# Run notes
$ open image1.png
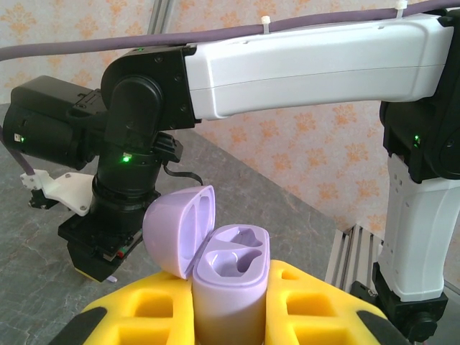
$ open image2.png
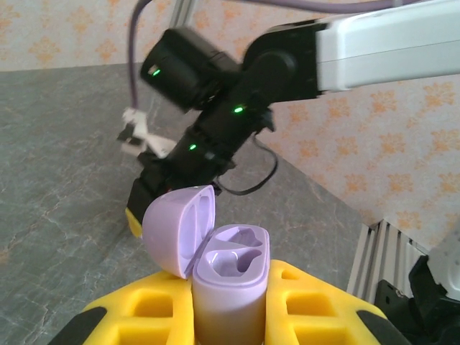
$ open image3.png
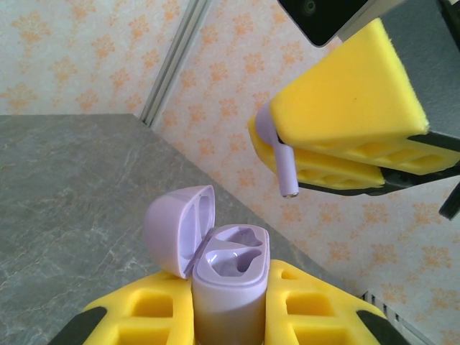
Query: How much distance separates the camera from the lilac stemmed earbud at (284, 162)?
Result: 9 cm
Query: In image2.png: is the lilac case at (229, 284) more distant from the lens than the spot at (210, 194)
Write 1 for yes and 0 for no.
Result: 0
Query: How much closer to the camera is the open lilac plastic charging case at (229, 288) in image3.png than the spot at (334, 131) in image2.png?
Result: 61 cm
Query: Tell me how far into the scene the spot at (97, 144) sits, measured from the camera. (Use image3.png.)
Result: 58 cm
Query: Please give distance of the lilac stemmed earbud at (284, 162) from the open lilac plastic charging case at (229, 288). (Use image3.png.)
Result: 4 cm
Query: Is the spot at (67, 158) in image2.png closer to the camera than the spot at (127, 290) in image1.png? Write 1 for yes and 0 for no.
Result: 0
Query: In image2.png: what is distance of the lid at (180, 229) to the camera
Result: 7 cm
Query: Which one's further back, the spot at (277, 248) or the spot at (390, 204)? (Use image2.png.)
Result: the spot at (390, 204)
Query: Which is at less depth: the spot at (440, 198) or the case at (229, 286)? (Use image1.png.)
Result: the case at (229, 286)
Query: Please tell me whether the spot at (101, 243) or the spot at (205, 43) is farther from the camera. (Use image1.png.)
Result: the spot at (101, 243)
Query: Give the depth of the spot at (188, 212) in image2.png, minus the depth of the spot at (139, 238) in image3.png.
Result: -35 cm
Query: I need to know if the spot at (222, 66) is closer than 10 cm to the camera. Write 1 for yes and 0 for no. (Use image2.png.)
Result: 0
